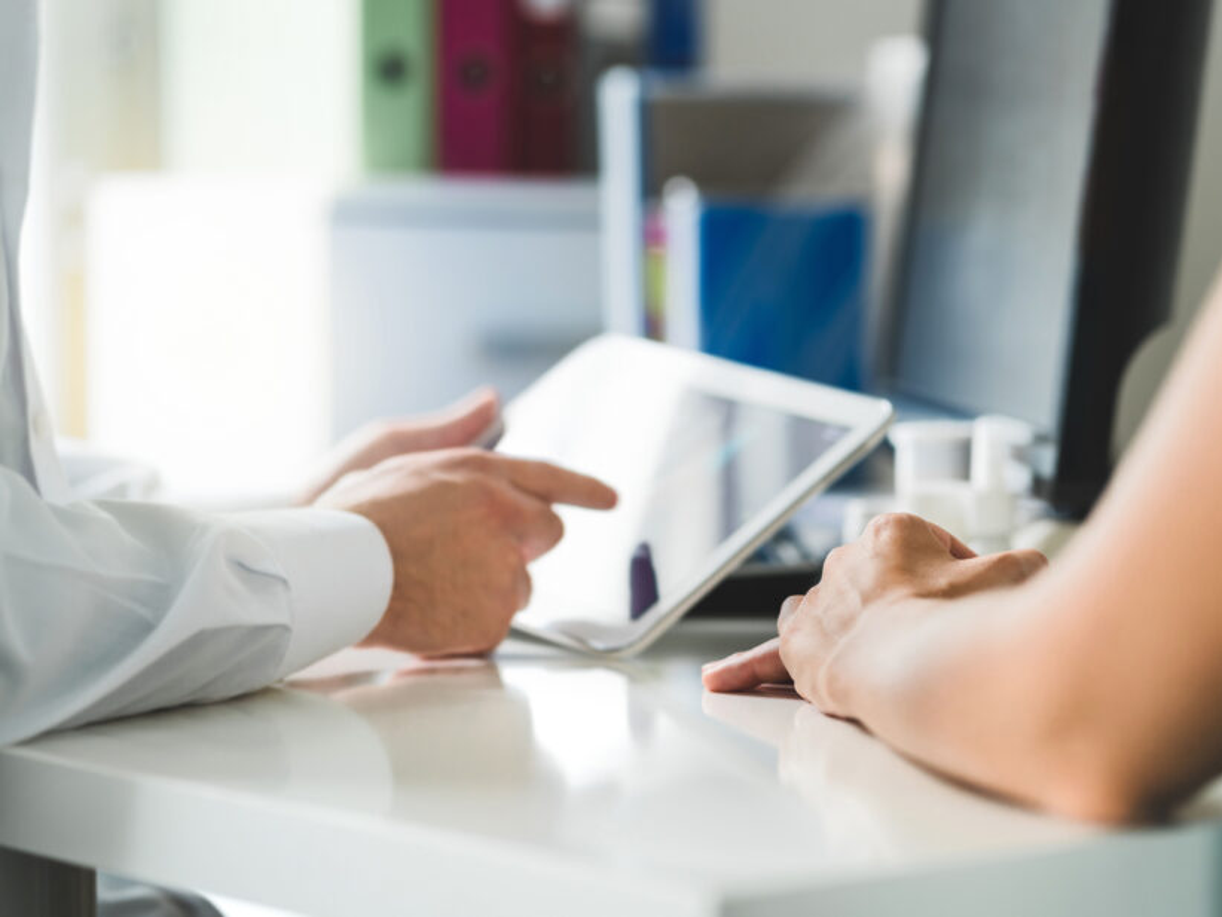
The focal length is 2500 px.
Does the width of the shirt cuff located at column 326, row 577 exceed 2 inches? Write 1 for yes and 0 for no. 1
